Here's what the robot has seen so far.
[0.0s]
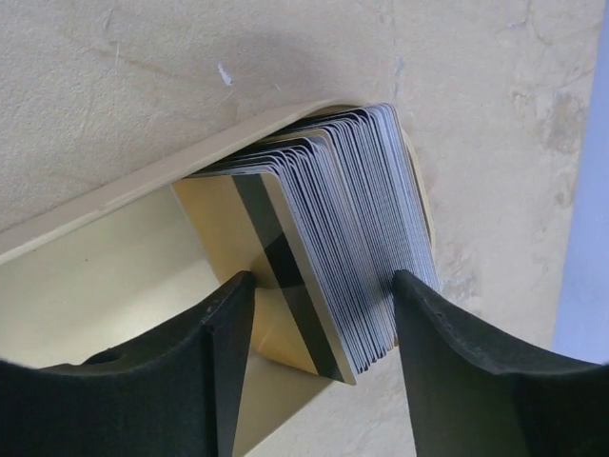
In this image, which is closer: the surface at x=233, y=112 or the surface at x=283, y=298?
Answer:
the surface at x=283, y=298
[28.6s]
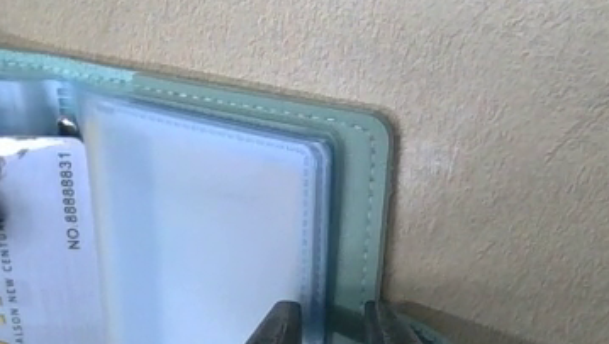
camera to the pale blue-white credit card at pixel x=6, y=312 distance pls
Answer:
around 18.2 centimetres
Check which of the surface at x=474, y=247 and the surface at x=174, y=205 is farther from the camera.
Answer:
the surface at x=174, y=205
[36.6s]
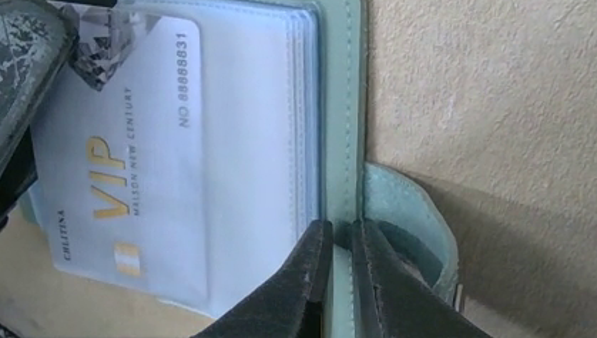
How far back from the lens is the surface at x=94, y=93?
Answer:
around 17.1 centimetres
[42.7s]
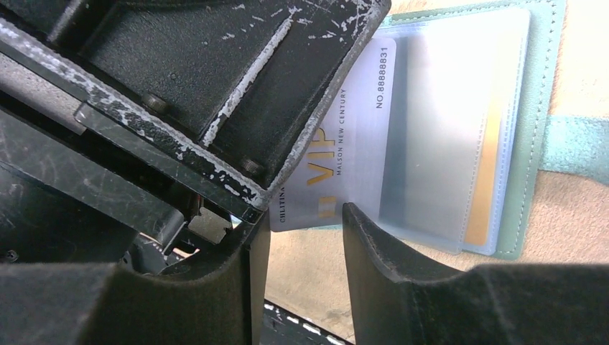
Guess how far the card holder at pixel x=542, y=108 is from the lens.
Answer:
around 11.4 centimetres
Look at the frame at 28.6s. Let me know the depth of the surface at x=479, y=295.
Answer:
around 13.8 centimetres
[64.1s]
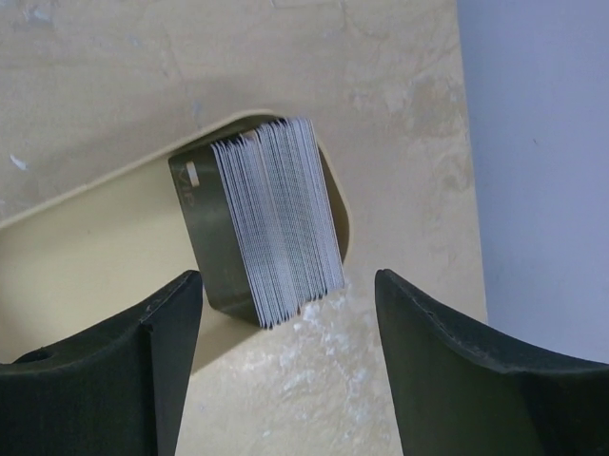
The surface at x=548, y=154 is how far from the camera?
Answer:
around 30.6 centimetres
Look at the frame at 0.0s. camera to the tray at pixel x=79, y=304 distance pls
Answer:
around 15.0 centimetres
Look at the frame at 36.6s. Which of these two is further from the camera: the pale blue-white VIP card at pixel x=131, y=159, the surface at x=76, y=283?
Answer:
the surface at x=76, y=283
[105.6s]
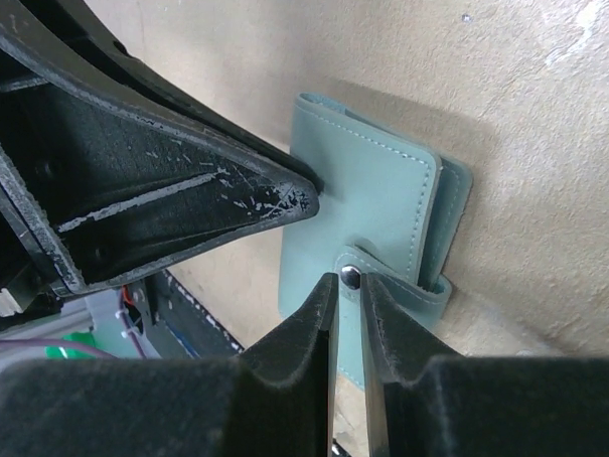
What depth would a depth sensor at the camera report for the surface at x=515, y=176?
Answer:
around 12.0 centimetres
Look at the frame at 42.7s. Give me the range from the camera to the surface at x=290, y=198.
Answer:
around 14.1 centimetres
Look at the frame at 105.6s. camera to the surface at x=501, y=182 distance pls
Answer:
around 12.4 centimetres
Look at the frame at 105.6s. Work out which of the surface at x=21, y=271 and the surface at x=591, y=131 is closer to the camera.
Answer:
the surface at x=591, y=131
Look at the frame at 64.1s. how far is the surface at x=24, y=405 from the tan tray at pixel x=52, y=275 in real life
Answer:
around 17.4 centimetres
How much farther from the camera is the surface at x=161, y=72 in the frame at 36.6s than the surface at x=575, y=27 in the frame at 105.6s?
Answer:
6.1 centimetres
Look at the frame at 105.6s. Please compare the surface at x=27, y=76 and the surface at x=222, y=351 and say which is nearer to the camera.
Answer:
the surface at x=27, y=76
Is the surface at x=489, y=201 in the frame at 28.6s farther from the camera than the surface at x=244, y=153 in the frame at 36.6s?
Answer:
no
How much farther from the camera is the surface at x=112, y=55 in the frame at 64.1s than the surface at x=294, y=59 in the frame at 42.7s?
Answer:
11.0 centimetres
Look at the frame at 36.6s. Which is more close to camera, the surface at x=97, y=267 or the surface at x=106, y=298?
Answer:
the surface at x=97, y=267
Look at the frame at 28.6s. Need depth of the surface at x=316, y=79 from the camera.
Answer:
around 14.1 centimetres
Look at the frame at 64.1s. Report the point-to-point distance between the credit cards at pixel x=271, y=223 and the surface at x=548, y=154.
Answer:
around 23.3 centimetres
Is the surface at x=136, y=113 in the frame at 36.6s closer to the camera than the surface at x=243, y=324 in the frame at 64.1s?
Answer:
yes
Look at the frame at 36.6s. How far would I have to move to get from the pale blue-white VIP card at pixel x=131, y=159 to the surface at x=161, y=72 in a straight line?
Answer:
around 2.9 centimetres
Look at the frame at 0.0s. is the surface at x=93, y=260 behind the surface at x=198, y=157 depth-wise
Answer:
yes
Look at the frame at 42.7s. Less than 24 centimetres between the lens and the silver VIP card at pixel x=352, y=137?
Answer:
yes
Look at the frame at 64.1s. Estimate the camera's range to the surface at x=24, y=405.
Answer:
around 5.0 centimetres
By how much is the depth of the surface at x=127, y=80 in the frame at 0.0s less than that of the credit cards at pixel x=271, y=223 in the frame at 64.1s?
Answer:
4.3 centimetres
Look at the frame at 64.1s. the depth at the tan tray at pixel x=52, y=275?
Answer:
around 19.9 centimetres
